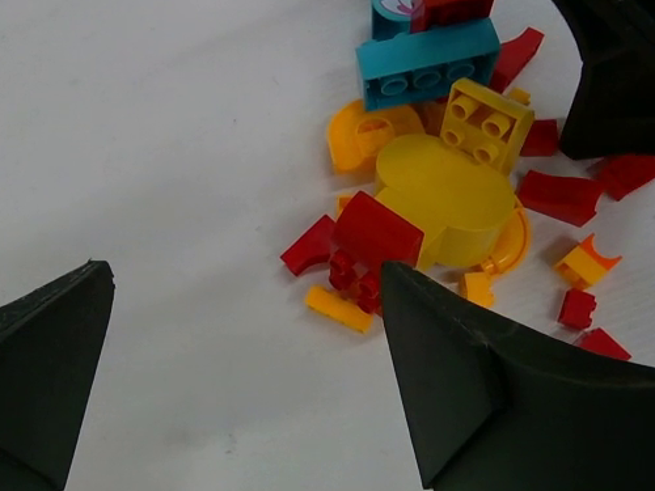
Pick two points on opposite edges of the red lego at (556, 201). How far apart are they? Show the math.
True size ≈ 1.9 cm
Edge pixels: (552, 216), (565, 177)
Size in pixels = √((565 − 552)² + (216 − 177)²) = 41 px
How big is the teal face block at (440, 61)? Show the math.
True size ≈ 6.3 cm
Edge pixels: (359, 78), (499, 50)
Size in pixels = √((499 − 359)² + (78 − 50)²) = 143 px
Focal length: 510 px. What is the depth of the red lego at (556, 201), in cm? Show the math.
Depth = focal length × true size ÷ size in pixels = 510 × 1.9 ÷ 41 = 23.6 cm
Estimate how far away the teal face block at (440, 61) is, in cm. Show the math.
Depth = focal length × true size ÷ size in pixels = 510 × 6.3 ÷ 143 = 22.5 cm
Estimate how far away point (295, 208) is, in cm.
27.4
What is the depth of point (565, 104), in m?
0.263
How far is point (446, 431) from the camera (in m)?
0.095
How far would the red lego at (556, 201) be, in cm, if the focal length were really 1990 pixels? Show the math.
Depth = focal length × true size ÷ size in pixels = 1990 × 1.9 ÷ 41 = 92.2 cm
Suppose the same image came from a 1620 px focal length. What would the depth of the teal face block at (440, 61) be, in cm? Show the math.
Depth = focal length × true size ÷ size in pixels = 1620 × 6.3 ÷ 143 = 71.4 cm
